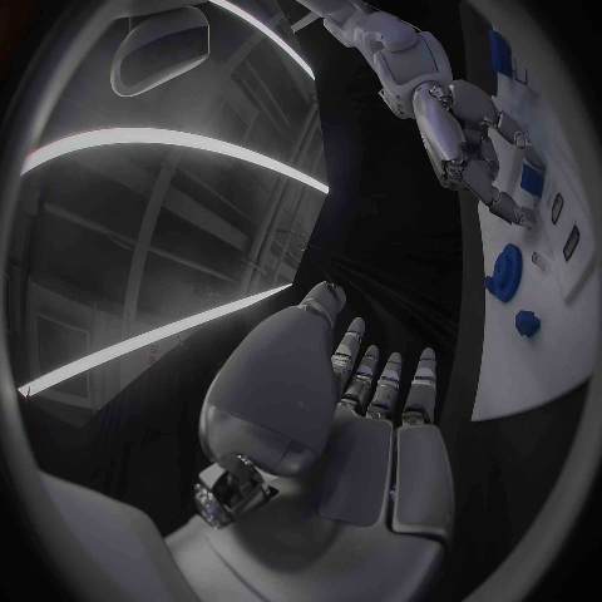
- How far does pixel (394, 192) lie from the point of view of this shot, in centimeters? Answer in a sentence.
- The camera sees pixel (394, 192) at a depth of 109 cm.
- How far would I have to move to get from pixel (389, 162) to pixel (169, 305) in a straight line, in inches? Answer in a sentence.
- The segment joining pixel (389, 162) and pixel (169, 305) has a length of 106 in.
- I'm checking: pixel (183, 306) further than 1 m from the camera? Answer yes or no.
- Yes
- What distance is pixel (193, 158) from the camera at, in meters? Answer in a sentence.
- Measured from the camera, pixel (193, 158) is 1.57 m away.
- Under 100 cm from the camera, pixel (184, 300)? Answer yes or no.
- No
